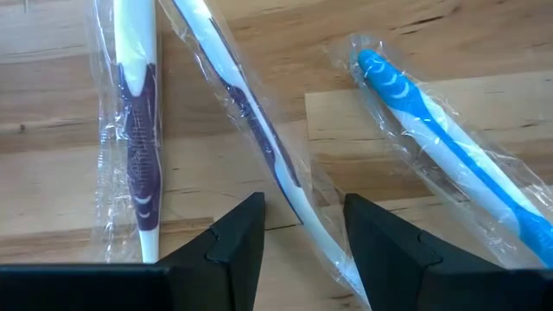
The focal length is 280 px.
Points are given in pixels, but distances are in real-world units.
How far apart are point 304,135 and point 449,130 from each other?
0.051 meters

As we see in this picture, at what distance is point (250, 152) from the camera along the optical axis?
0.336 feet

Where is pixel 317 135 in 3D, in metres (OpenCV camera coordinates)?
(0.014, -0.008, 0.102)

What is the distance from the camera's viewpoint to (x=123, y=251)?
4.05 inches

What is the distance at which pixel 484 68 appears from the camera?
0.101 metres

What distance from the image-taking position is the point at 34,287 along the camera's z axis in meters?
0.035

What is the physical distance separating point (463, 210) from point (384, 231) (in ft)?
0.178

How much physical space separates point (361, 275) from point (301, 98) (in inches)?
2.44

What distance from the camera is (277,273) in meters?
0.106

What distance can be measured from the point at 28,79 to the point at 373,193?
0.131m

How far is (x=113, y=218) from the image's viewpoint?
0.335ft

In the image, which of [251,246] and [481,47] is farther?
[481,47]

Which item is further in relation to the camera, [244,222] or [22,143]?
[22,143]

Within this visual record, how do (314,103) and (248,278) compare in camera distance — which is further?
(314,103)

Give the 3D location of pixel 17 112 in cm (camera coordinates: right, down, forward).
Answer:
(-9.3, -1.6, 9.9)

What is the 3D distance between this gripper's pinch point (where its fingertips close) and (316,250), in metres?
0.017

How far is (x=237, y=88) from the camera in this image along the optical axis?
9.8 cm

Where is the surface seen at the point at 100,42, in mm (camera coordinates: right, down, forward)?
(-62, -40, 96)

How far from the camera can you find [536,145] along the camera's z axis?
0.338ft

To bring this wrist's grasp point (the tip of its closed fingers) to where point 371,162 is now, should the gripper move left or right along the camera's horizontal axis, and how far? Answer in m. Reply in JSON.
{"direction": "right", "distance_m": 0.024}

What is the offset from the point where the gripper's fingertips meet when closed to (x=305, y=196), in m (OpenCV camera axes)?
(0.000, -0.005, -0.006)

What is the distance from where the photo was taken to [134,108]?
0.314 ft

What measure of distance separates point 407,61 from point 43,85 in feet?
0.429

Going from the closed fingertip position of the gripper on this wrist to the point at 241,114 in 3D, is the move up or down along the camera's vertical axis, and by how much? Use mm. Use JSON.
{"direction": "up", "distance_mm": 35}

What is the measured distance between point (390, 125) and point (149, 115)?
0.283 ft
